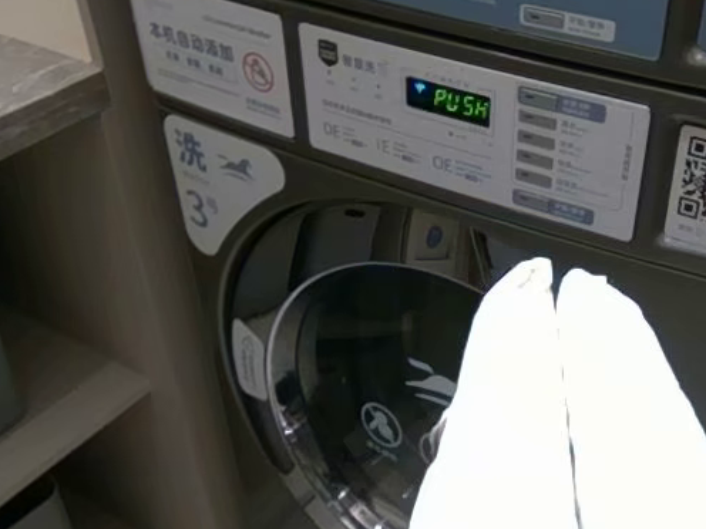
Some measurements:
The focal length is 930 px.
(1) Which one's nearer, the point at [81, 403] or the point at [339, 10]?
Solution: point at [339, 10]
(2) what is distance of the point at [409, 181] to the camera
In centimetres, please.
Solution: 73.5
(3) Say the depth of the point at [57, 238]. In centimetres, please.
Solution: 114.0
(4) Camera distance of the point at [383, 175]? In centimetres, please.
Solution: 74.7
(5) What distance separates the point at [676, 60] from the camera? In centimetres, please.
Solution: 55.9
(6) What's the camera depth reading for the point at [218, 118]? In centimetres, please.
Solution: 83.7
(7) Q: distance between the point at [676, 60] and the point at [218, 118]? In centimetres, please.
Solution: 41.5
